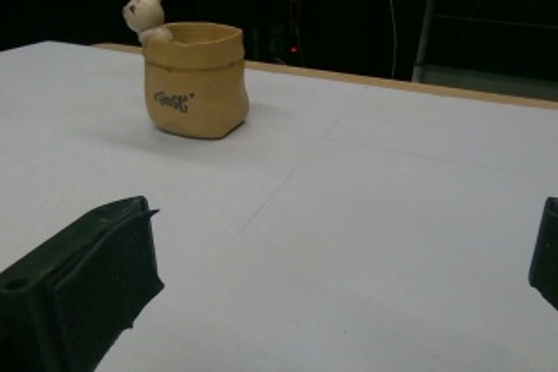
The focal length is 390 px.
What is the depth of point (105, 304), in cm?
6.9
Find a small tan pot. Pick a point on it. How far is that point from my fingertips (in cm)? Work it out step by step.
Where the fingertips would meet: pixel (340, 221), depth ≈ 11.2 cm
Small tan pot: pixel (195, 64), depth ≈ 27.9 cm
Forward = object depth − fingertip depth = 27.9 − 11.2 = 16.7 cm
Right of the fingertips ≈ -9.2 cm
Down from the fingertips ≈ -10.5 cm
Distance = √(forward² + right² + down²) = √(16.7² + (-9.2)² + (-10.5)²) = 21.8 cm
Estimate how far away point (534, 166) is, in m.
0.286
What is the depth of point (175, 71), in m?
0.283
